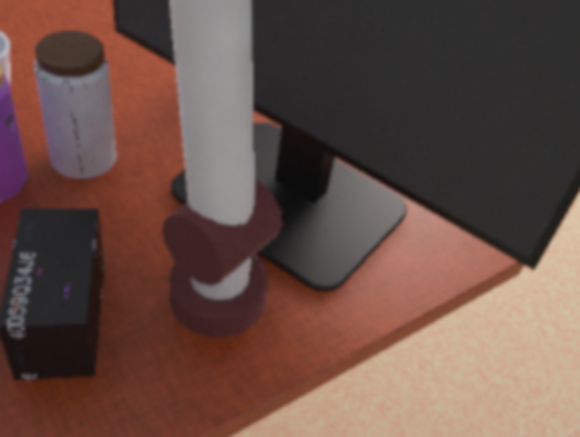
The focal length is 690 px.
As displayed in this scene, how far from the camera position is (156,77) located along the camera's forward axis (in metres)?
0.877

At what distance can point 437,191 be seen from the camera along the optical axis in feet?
1.995

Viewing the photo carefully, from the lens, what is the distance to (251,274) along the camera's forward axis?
0.627m

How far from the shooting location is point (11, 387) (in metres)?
0.562

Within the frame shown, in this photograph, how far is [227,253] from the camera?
1.756 ft

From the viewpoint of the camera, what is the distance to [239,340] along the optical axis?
2.024 ft

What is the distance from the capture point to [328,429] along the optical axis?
4.027 feet

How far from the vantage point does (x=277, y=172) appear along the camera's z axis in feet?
2.444
